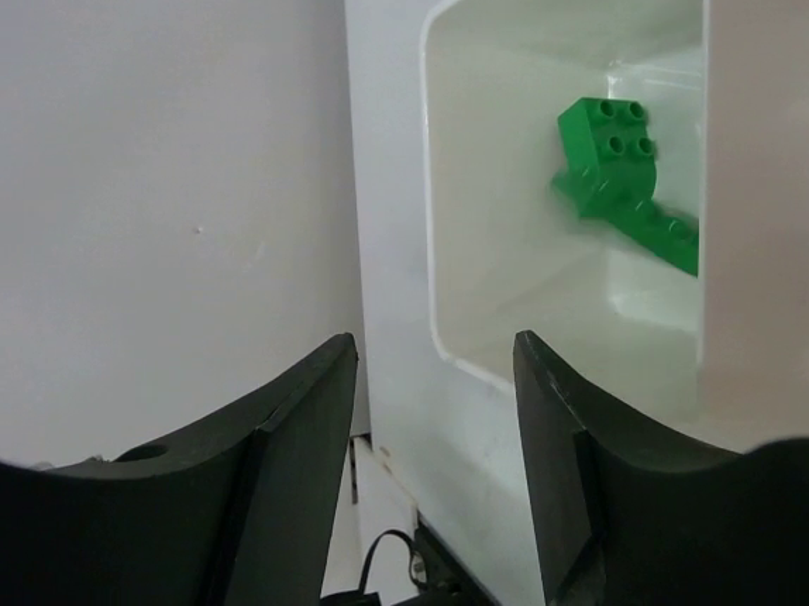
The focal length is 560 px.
The green lego at column 609, row 179 has a depth from the camera of 23cm.
Measured sideways from the fingers, the position of the green lego at column 609, row 179 is 7cm to the right.
